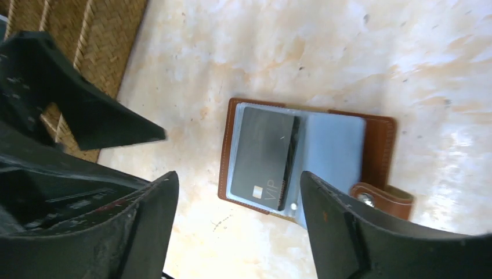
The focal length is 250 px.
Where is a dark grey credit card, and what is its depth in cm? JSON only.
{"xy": [265, 133], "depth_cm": 22.3}
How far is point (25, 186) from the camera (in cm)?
13.4
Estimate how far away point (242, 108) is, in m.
0.232
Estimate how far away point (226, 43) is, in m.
0.250
